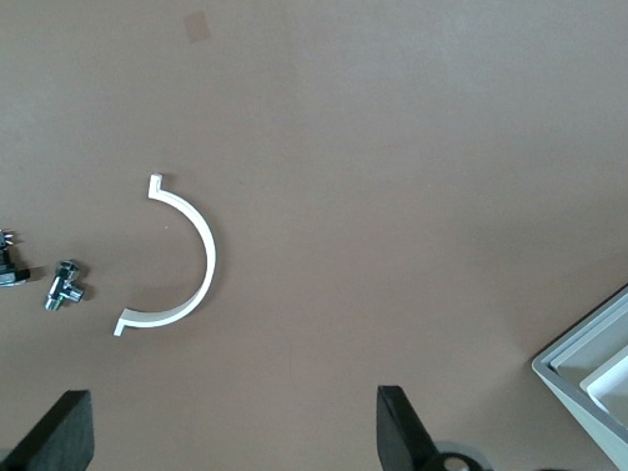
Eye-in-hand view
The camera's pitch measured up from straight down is 14 degrees.
